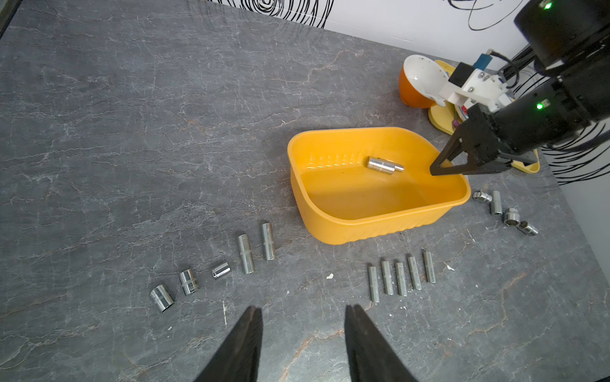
Am I, at my fingertips, closer than 30 cm to the yellow-orange storage box seen at (363,228)? Return a boolean.
True
What forward distance along the gripper's pointing direction separates the fingertips from the silver socket seen at (383,164)?
Roughly 29.8 cm.
How far do I need to slide sideways to line up with the silver socket seen at (383,164)?
About 14.4 cm to the right.
